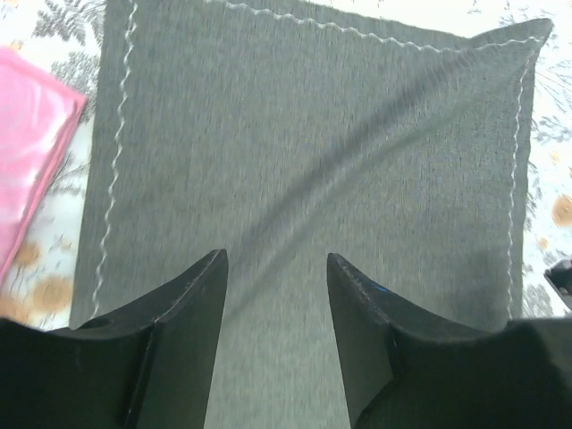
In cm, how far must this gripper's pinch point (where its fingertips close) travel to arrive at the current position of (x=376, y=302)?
6.5

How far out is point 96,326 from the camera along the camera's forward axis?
0.235ft

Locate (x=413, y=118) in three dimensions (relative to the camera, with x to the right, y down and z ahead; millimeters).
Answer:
(144, -107, 375)

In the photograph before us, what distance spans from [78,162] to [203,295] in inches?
9.64

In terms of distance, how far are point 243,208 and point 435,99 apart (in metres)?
0.245

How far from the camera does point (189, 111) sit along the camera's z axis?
1.029 ft

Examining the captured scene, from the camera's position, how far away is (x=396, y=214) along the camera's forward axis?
37.2 cm

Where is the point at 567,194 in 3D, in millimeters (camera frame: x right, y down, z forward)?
(366, -30, 439)

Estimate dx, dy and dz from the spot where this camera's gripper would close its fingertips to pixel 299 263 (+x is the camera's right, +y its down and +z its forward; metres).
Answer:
(0.022, 0.026, 0.195)

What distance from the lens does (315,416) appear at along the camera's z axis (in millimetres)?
353

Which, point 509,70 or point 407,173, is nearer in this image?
point 407,173

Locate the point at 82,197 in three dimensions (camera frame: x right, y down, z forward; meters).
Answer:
(-0.165, -0.017, 0.292)

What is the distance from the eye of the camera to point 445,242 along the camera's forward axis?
390 mm

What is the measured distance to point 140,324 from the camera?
73mm

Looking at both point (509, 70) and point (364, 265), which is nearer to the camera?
point (364, 265)

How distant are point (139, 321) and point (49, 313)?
271mm

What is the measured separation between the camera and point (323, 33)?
34.6 centimetres

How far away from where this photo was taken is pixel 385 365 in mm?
69

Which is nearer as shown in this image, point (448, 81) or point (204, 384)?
point (204, 384)

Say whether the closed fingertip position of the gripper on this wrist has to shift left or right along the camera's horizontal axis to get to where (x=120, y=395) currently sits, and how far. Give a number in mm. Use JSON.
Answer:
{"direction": "left", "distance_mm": 25}

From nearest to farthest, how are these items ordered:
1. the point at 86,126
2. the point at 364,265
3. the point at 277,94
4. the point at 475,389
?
the point at 475,389 → the point at 86,126 → the point at 277,94 → the point at 364,265

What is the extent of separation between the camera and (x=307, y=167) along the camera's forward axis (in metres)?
0.344

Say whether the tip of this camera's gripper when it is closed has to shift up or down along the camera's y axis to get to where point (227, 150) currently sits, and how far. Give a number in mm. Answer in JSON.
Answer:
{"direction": "up", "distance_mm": 80}

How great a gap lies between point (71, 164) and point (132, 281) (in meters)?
0.111

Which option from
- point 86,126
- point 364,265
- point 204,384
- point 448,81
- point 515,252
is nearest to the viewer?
point 204,384

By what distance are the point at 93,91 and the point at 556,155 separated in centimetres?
52.2

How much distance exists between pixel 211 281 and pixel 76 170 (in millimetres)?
233
